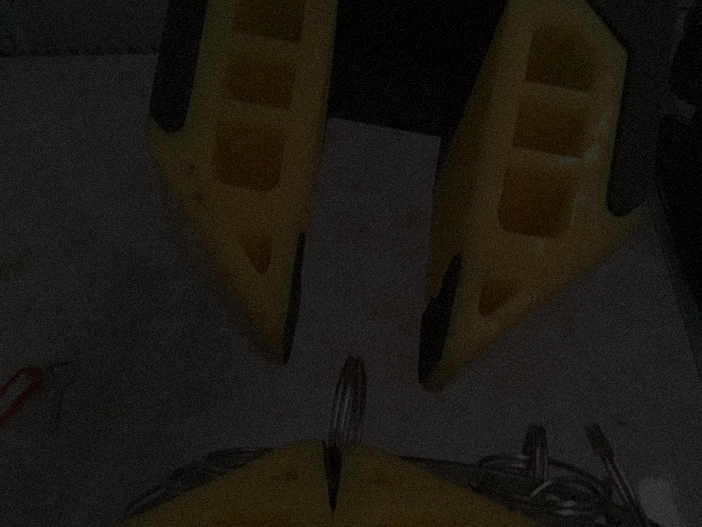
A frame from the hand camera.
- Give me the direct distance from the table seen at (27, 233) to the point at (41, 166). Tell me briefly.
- Roughly 0.096 m in a straight line.
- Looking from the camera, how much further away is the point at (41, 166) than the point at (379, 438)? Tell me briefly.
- It's 0.212 m farther away.
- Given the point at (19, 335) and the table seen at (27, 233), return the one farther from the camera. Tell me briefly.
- The table seen at (27, 233) is farther.
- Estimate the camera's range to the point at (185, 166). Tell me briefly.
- The point at (185, 166) sits about 0.090 m away.
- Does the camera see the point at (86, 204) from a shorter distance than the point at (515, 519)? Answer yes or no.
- no
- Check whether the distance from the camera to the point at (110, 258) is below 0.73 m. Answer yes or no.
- yes
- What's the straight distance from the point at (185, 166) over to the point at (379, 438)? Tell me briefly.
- Roughly 0.285 m.
